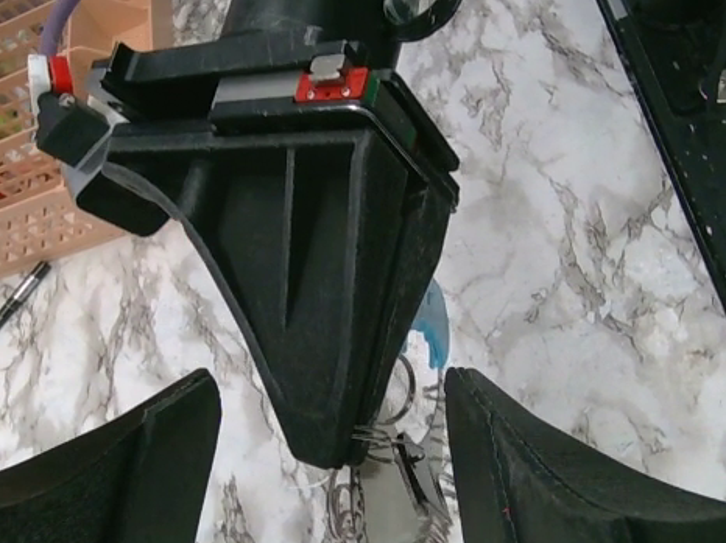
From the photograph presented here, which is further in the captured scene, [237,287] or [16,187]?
[16,187]

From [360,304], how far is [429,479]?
0.051 m

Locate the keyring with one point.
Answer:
(394, 525)

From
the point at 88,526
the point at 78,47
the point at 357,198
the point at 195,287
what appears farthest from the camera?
the point at 78,47

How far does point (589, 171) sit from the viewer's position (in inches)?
18.90

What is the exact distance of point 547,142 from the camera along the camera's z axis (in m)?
0.502

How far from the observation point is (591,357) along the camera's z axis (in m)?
0.426

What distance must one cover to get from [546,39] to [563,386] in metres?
0.306

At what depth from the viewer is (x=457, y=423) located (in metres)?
0.133

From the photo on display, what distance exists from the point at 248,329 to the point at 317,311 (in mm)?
21

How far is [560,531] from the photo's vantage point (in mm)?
66

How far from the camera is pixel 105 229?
1.936ft

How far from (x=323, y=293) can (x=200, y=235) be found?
0.044m

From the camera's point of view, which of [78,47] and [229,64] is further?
[78,47]

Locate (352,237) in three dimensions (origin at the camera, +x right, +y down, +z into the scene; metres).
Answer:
(-0.002, -0.008, 0.147)

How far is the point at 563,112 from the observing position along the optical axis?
20.00 inches

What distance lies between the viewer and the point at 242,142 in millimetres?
166

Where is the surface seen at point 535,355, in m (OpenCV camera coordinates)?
(0.124, 0.061, 0.438)
